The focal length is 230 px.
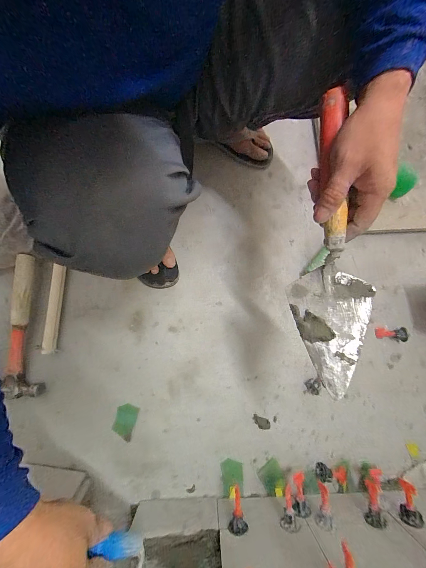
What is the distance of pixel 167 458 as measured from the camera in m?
0.478

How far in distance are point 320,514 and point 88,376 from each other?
1.681 ft

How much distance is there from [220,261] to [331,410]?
1.355 ft

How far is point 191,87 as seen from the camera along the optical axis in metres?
0.357

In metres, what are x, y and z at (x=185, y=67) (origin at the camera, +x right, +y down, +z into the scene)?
(-0.040, -0.315, 0.342)

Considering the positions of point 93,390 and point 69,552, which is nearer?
point 69,552

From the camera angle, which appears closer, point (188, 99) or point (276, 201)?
point (188, 99)

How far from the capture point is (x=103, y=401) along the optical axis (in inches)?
19.94

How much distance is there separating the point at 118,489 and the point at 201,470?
0.169m

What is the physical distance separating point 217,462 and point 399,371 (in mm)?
450

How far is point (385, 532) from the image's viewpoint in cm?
37.3

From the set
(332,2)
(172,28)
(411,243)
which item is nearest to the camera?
(332,2)

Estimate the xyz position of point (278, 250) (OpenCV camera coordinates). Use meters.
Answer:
(0.164, -0.084, 0.587)

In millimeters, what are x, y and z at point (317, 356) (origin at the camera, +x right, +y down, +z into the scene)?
(131, 92, 296)

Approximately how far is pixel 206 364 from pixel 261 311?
17.4cm

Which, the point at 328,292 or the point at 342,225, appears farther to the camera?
the point at 328,292

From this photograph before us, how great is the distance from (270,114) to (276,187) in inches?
10.48

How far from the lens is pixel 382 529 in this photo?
37.8 cm

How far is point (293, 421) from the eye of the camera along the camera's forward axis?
1.646 feet

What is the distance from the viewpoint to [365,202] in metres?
0.255

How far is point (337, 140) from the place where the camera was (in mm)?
253

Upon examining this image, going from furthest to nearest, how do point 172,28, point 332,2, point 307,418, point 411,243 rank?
point 411,243
point 307,418
point 172,28
point 332,2

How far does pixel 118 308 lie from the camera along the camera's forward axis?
0.553 meters
